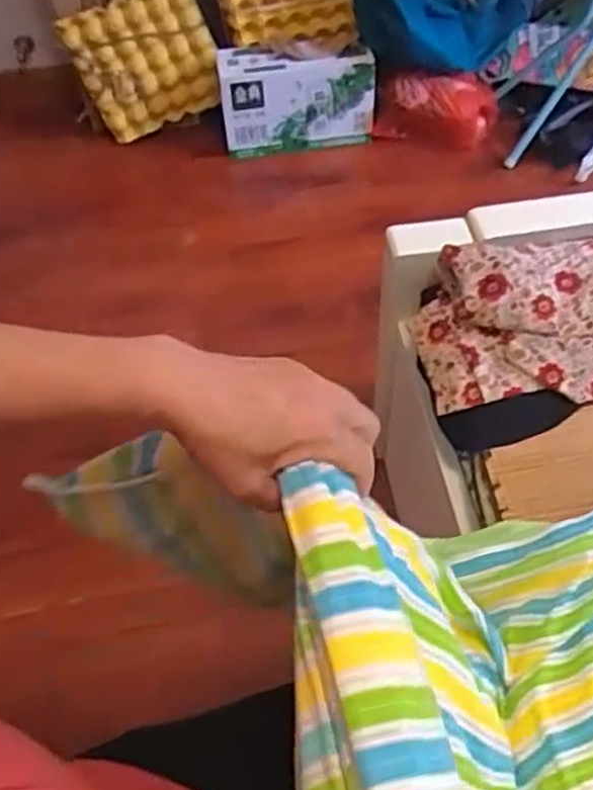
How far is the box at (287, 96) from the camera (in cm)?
169.7
